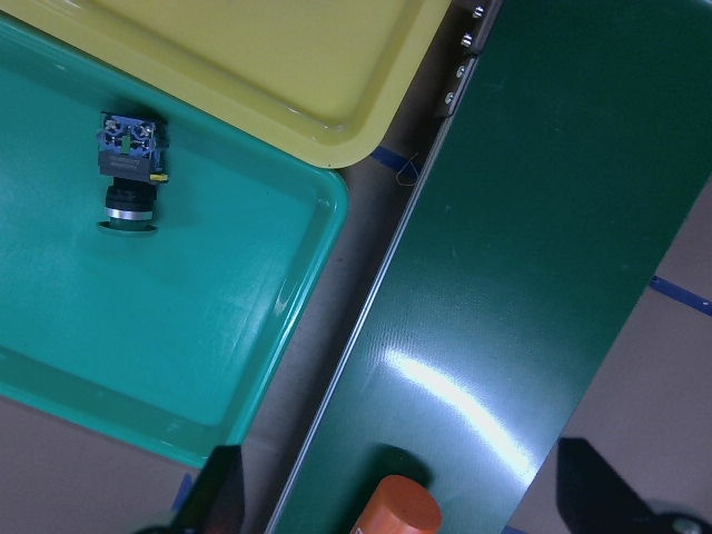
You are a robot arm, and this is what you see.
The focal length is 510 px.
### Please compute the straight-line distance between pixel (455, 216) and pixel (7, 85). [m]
0.302m

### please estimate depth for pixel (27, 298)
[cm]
37.5cm

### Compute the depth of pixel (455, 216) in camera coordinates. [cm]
29.6cm

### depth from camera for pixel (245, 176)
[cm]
35.4cm

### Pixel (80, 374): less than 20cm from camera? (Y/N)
N

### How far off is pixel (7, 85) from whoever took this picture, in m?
0.334m

